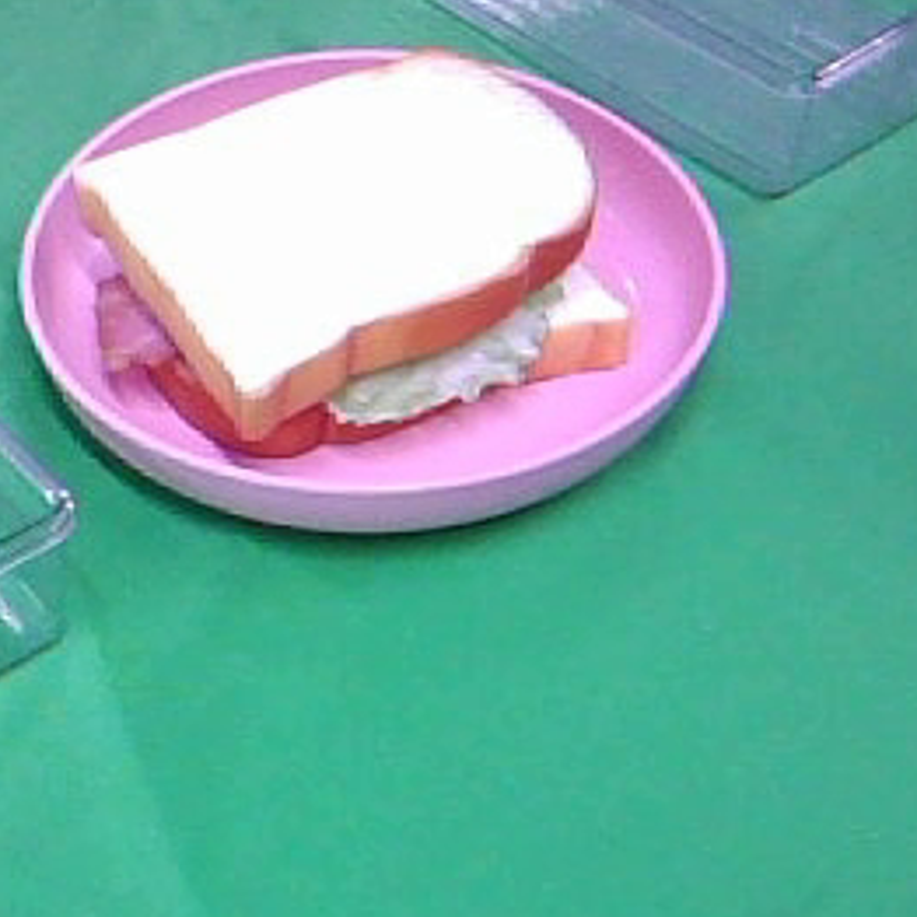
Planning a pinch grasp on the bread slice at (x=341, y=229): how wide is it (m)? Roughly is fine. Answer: ~0.14 metres
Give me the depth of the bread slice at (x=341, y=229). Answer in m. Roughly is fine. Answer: ~0.49 metres
